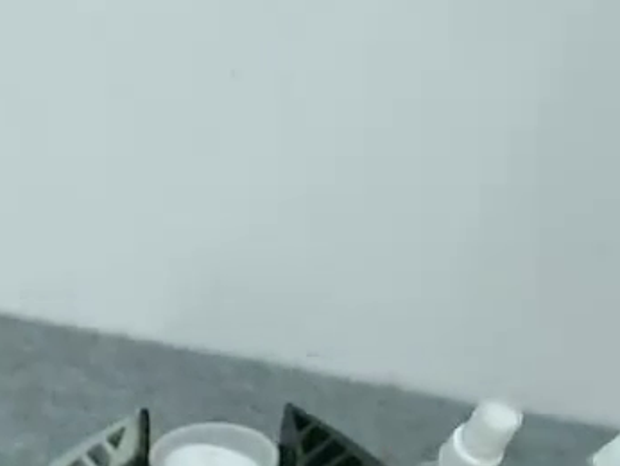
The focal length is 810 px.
Which one is deeper in the image, the plain pale wall seen at (249, 104) or the point at (497, 409)?
=> The plain pale wall seen at (249, 104).
which is nearer, the point at (163, 31) or the point at (387, 260)
=> The point at (163, 31).
Order the point at (556, 258) and the point at (285, 83) by distance to the camera: which is closest?
=> The point at (285, 83).
